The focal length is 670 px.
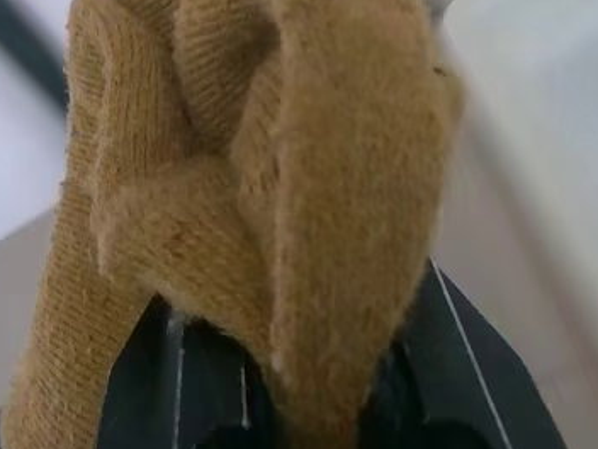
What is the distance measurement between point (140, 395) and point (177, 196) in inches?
0.82

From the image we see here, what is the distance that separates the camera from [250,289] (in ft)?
0.21

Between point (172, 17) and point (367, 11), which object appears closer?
point (367, 11)

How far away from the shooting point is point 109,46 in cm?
8.3

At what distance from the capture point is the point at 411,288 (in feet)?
0.21

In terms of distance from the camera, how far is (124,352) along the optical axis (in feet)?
0.22

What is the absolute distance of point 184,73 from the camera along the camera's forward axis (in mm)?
79

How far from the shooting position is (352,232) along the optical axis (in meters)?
0.06

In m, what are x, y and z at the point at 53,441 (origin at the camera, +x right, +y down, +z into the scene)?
(-0.034, 0.030, 0.092)

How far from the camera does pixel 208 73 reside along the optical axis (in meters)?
0.08

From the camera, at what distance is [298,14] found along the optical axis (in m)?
0.06

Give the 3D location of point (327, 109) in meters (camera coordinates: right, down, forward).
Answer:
(0.002, -0.010, 0.059)

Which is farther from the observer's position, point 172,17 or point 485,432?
point 172,17

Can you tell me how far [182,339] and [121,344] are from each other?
26mm

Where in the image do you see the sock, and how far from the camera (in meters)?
(250, 191), 0.067 meters

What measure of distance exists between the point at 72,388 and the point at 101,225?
26mm

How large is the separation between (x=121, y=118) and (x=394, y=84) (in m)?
0.04
